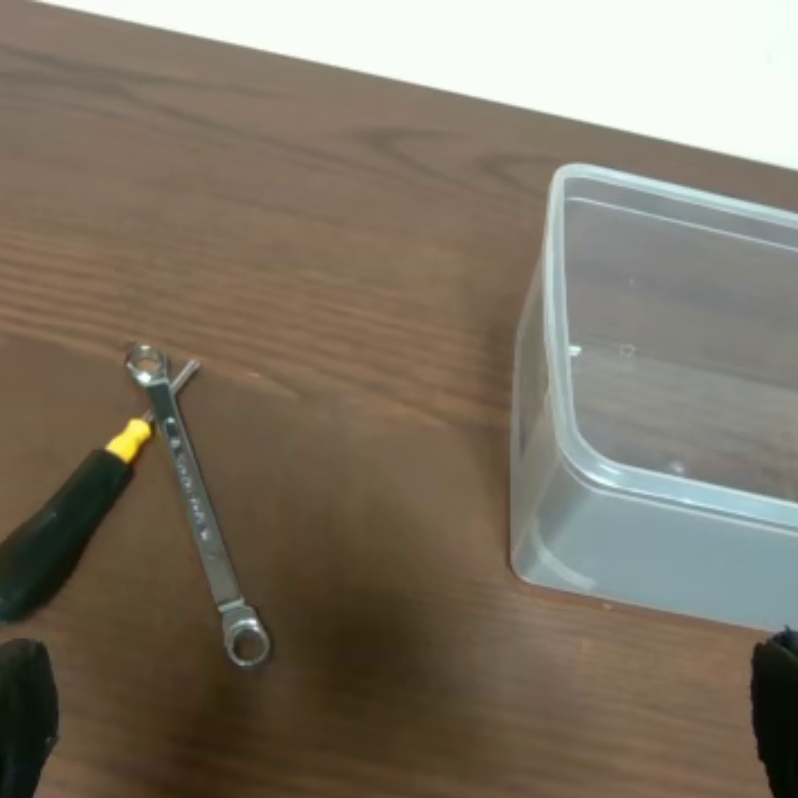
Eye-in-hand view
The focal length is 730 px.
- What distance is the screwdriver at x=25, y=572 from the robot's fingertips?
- ~0.220 m.
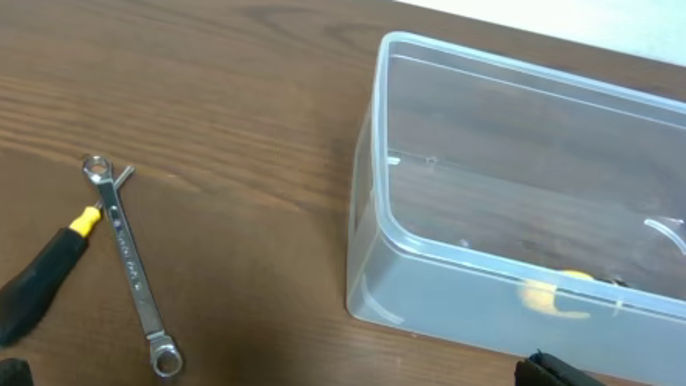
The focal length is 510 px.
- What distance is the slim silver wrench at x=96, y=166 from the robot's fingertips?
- ~0.297 m.
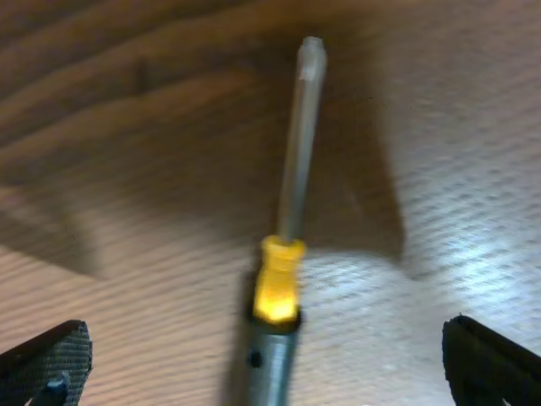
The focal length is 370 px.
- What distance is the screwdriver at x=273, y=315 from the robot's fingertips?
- ~0.019 m.
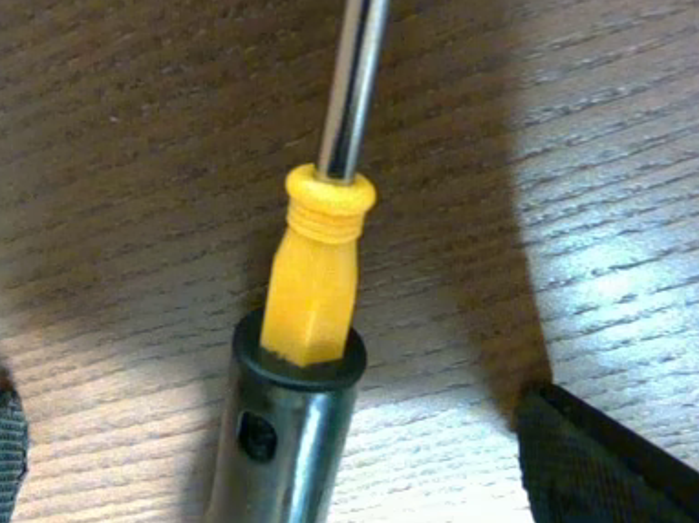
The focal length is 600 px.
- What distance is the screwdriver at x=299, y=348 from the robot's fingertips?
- ~0.025 m.
